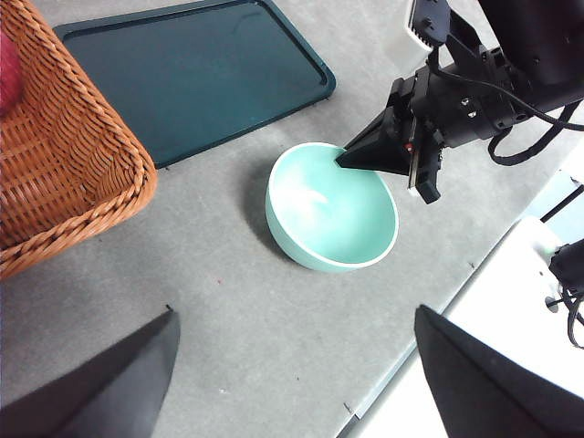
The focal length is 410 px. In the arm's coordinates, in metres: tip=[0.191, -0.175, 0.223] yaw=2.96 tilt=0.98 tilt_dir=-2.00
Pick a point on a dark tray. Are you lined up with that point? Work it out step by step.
Dark tray: pixel (196, 73)
Where the gripper would land if lowered straight down: (199, 417)
Offset right in the image: about -0.047 m
Offset up in the image: about 0.308 m
Image right, in the arm's axes = (cos(yaw), sin(yaw)) = (cos(2.96), sin(2.96)) = (-0.984, 0.181)
Image up, in the arm's axes = (-sin(yaw), cos(yaw)) = (-0.181, -0.984)
Move = offset right * image right + offset up * image up = -0.047 * (-0.984, 0.181) + 0.308 * (-0.181, -0.984) = (-0.010, -0.312) m
Goal = tip + move = (0.191, -0.175) + (-0.010, -0.312) = (0.181, -0.487) m
Distance to move = sqrt((-0.010)^2 + (-0.312)^2) = 0.312 m
Lined up (within 0.02 m)? 0.312 >= 0.02, so no
